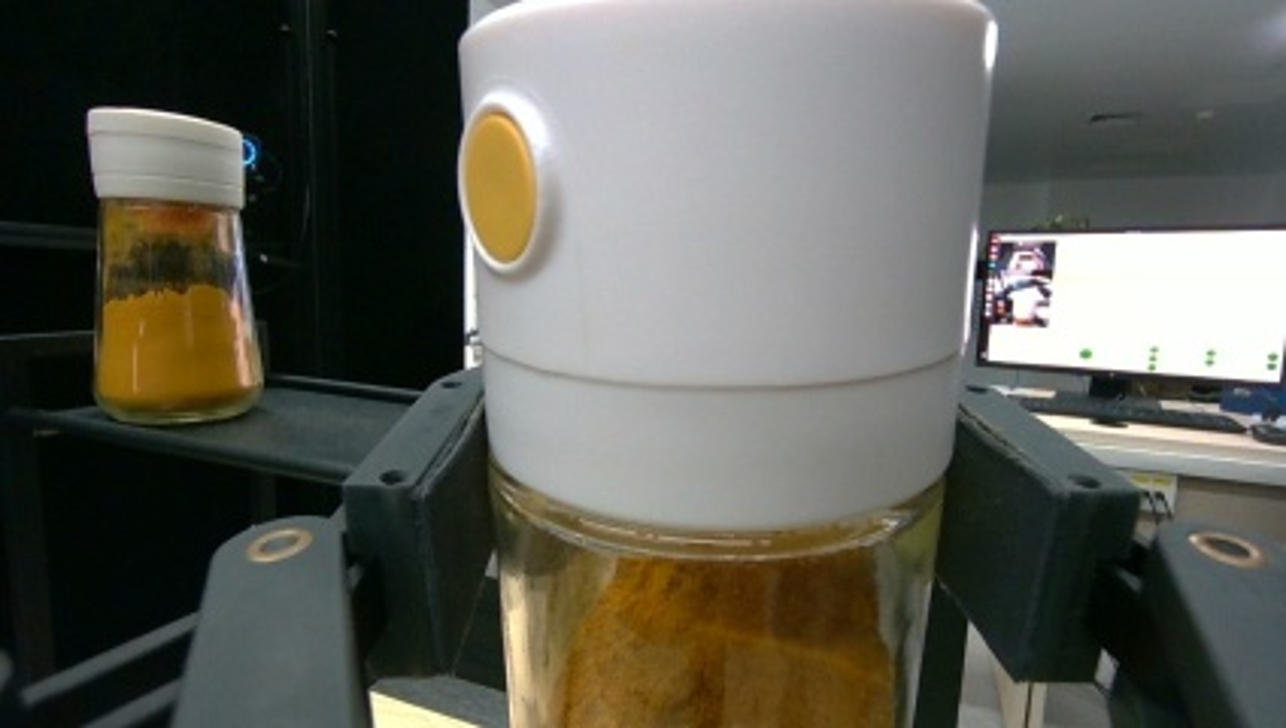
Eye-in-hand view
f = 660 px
the monitor at (1114, 304) to the jar at (177, 341) straight line ... 180 cm
the white lid at (162, 156) width estimate ... 4 cm
lens-to-jar at (177, 341) distance ... 29 cm
the monitor camera distance ... 152 cm
